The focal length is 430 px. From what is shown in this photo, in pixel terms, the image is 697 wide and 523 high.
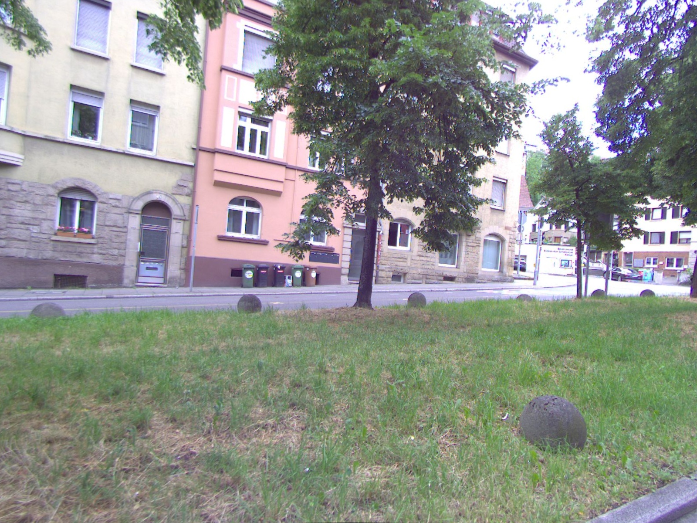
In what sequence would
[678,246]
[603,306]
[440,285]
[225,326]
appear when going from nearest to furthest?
[225,326] → [603,306] → [440,285] → [678,246]

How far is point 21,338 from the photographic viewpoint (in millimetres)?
5405

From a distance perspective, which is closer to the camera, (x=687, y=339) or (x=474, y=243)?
(x=687, y=339)

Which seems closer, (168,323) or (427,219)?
(168,323)

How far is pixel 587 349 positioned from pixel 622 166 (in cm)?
945

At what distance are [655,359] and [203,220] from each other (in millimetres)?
15534

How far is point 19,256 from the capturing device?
14.3m

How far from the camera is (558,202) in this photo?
12.0 metres

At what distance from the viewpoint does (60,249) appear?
14.9 metres

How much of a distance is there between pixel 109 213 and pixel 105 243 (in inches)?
41.5

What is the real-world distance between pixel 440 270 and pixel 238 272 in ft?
35.9

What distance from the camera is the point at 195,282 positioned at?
17.0 m

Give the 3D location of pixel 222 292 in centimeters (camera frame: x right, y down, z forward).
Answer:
(-445, 105, 1525)

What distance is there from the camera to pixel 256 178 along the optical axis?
1804cm

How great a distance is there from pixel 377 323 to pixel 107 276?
490 inches

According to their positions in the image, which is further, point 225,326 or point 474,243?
point 474,243

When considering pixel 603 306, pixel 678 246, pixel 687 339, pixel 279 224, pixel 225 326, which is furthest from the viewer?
pixel 678 246

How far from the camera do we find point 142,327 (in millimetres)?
6015

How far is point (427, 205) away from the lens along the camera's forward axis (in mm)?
9630

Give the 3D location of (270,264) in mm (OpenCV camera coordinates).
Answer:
(-3362, 139, 18496)

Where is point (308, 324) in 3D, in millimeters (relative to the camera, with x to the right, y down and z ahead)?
(-616, 916, 6548)

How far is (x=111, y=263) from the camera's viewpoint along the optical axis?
616 inches

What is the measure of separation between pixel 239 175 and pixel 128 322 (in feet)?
40.2
